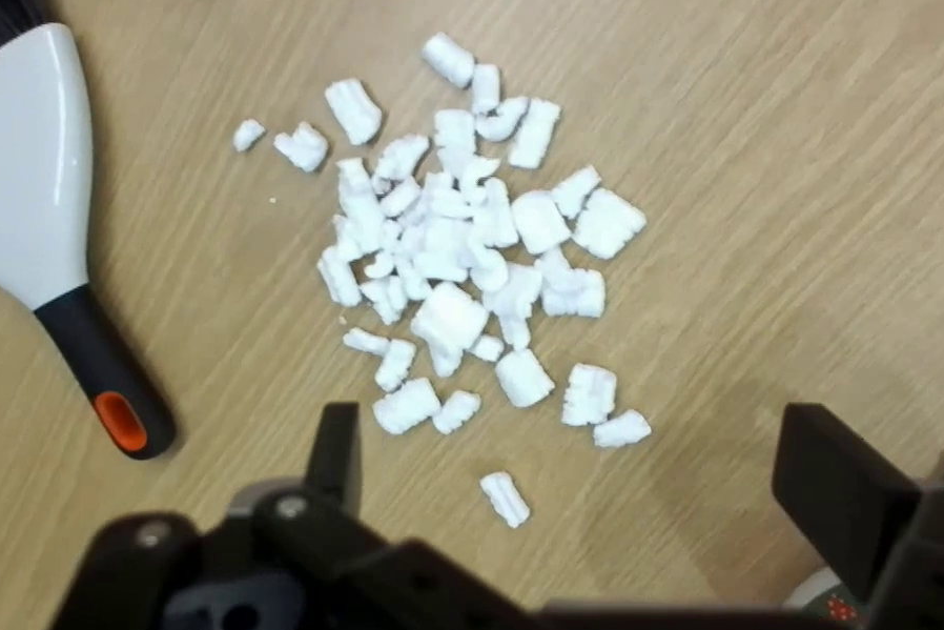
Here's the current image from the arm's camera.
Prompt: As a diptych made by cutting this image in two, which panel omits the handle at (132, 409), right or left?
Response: Right

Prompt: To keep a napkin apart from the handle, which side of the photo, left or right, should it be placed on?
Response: Right

